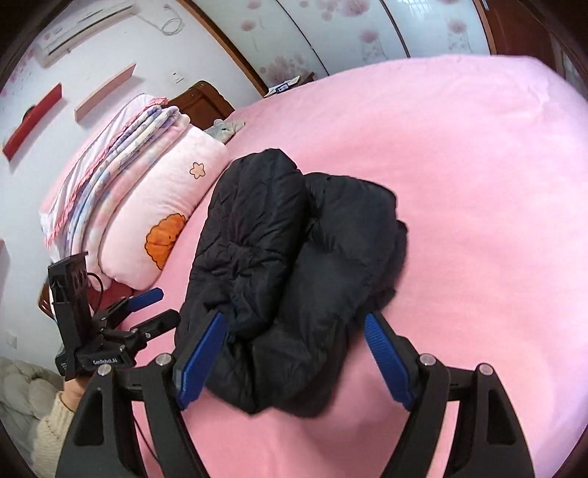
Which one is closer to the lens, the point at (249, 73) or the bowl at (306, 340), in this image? I'd need a view that shows the bowl, and this one doesn't.
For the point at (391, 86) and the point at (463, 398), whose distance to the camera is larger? The point at (391, 86).
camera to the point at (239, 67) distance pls Around 153.4 cm.
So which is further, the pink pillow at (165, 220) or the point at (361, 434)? The pink pillow at (165, 220).
